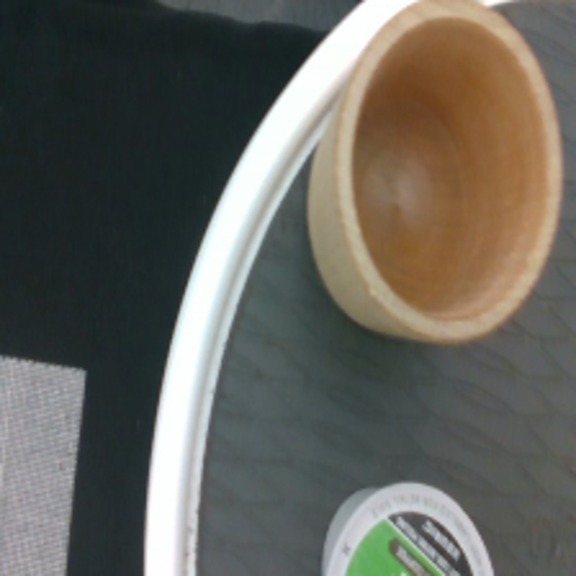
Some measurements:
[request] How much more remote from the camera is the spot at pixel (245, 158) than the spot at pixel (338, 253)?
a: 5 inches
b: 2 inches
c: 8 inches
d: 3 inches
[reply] b
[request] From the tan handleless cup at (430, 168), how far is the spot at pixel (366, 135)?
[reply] 1 inch
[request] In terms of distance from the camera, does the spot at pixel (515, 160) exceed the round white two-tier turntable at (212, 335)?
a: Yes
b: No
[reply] b
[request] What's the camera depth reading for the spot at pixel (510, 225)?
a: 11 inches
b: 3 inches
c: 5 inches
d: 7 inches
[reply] d
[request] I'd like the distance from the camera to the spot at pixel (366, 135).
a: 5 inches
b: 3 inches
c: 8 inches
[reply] c
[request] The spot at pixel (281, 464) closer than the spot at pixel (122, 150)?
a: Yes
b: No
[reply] a
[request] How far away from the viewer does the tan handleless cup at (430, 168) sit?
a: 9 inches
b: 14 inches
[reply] a
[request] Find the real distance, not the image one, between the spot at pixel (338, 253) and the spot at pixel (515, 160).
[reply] 2 inches
